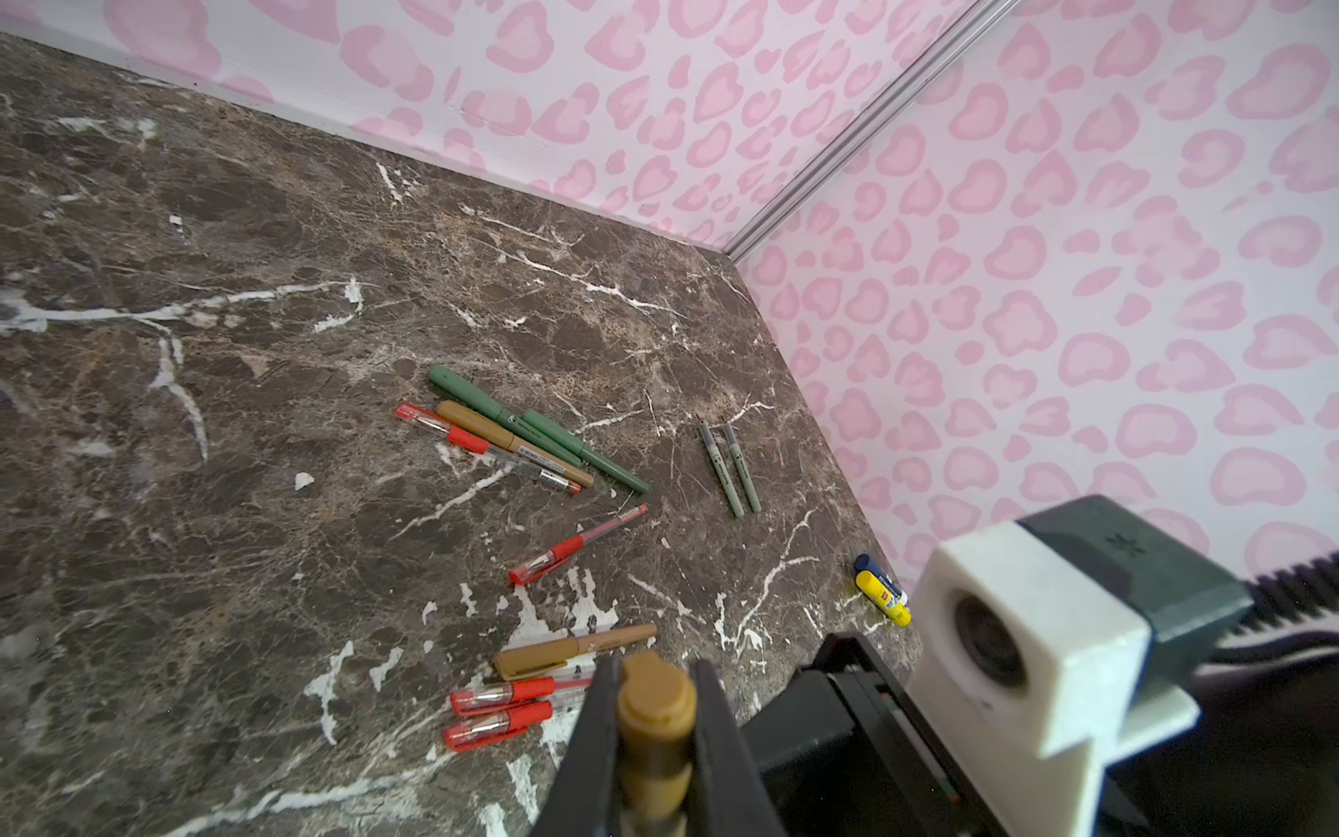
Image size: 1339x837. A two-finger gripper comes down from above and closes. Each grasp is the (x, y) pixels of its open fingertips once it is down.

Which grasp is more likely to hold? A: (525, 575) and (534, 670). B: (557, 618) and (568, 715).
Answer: B

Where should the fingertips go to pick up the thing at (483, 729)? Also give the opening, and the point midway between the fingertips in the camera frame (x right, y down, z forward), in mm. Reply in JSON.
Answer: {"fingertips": [[559, 624], [568, 684]], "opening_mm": 37, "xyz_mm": [-64, 154, 327]}

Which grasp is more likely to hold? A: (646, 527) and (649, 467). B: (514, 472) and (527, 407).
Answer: B

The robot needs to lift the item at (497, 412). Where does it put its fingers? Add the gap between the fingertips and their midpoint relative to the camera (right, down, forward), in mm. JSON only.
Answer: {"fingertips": [[504, 487], [527, 391]], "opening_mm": 90, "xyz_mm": [-113, 14, 382]}

